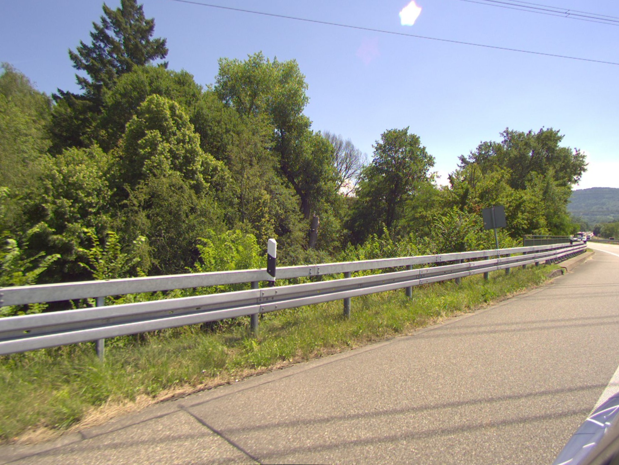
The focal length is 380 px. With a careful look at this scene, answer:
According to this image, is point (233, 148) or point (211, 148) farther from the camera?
point (211, 148)

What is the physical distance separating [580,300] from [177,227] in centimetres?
1932

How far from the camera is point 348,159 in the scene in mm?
70164

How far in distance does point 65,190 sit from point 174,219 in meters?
7.72

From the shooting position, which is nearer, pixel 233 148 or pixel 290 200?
pixel 233 148

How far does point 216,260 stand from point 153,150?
18507 millimetres

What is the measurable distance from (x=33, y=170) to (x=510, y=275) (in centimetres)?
2540

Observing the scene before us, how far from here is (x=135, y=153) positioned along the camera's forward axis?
25661mm

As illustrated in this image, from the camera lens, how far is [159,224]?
22105 mm

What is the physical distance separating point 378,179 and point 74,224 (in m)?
40.6

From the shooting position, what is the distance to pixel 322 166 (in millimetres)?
48646

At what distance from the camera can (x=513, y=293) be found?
996 cm

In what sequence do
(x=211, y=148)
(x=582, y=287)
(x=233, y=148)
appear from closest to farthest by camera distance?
1. (x=582, y=287)
2. (x=233, y=148)
3. (x=211, y=148)

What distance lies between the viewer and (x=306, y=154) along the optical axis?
47.4 metres

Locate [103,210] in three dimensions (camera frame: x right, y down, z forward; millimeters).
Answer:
(-12660, -1284, 22954)

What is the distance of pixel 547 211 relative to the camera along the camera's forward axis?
118 feet

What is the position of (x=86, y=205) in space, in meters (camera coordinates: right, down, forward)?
(-13.36, -1.52, 22.30)

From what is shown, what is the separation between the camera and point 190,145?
2614cm

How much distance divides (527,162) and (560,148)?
3751 millimetres

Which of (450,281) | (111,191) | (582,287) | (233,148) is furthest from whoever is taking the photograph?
(233,148)

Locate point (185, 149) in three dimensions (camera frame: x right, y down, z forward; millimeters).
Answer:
(-8817, -5650, 26732)

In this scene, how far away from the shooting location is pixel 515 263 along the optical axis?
11893 mm
